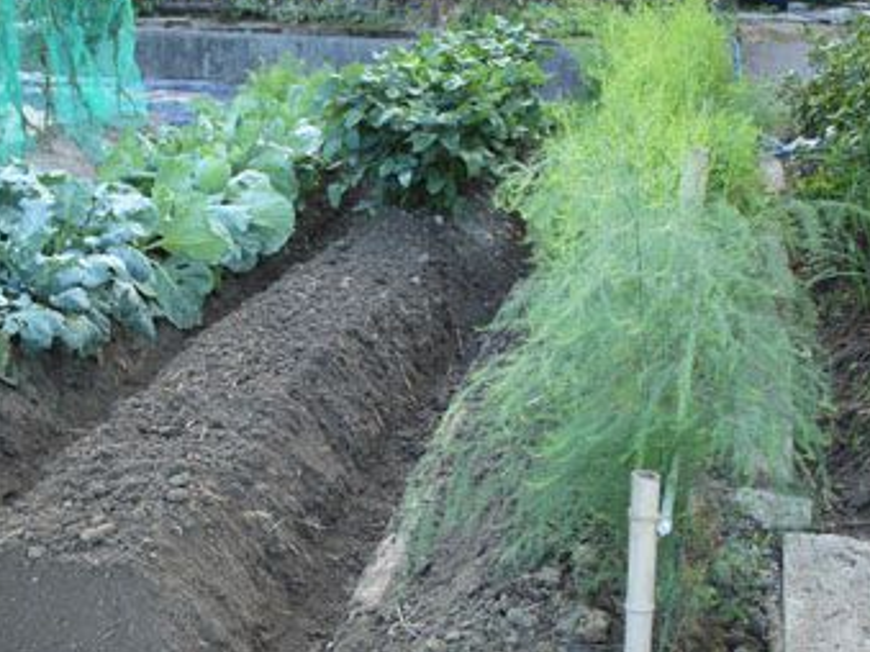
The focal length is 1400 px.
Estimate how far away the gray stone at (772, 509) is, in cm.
407.8
